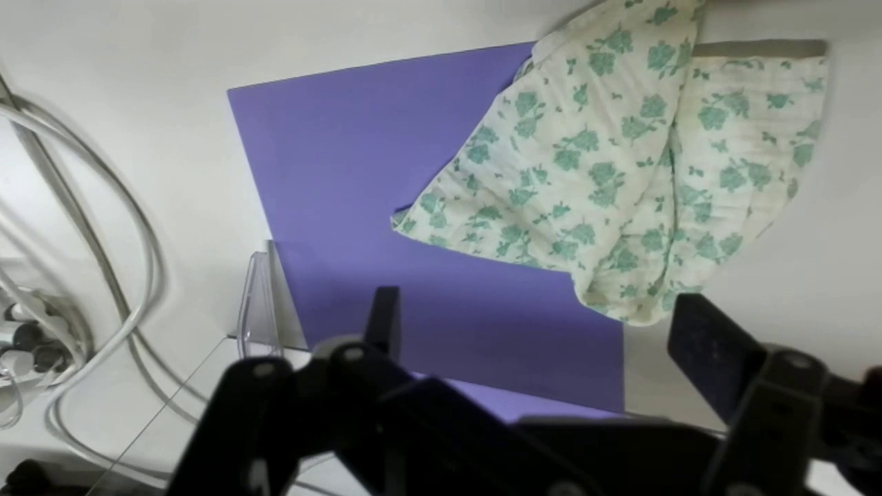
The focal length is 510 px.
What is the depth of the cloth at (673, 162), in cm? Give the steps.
Physical size ~ 16.8 cm
Edge pixels: (499, 93), (784, 206)
Size in the image = sqrt((784 - 499)**2 + (206 - 93)**2) = 307 px
Distance = focal length * physical size / size in the image = 510 * 16.8 / 307 = 27.9 cm
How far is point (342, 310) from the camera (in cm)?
41.4
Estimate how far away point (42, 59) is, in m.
0.367
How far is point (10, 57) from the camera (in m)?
0.371
